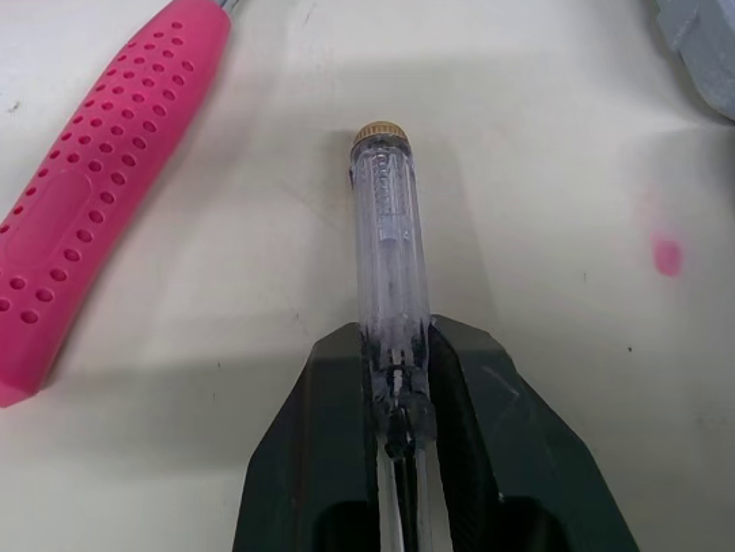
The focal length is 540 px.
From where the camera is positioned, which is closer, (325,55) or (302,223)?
(302,223)

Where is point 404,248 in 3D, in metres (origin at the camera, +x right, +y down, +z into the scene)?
(0.007, -0.005, 0.101)

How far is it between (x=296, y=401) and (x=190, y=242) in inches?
2.10

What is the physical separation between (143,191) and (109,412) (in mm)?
46

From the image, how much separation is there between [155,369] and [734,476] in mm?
106

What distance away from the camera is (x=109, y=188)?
10.7 centimetres

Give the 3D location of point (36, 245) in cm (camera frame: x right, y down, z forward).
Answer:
(-6.3, -0.6, 10.0)

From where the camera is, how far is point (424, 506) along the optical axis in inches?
3.24

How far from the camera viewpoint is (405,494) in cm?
8.1

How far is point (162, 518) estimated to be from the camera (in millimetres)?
90

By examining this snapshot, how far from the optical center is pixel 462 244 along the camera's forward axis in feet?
0.373

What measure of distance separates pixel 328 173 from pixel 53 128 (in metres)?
0.066

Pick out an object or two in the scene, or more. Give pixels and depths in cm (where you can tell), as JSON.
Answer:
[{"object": "clear-handled screwdriver", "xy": [386, 223]}, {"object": "hammer handle", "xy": [74, 203], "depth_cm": 10.4}]

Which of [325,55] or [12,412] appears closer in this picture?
[12,412]

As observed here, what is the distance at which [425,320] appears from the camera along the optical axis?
0.309ft

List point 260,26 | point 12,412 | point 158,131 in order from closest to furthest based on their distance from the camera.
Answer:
point 12,412, point 158,131, point 260,26

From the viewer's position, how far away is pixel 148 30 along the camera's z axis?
124 mm

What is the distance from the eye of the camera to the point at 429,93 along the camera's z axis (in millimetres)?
131
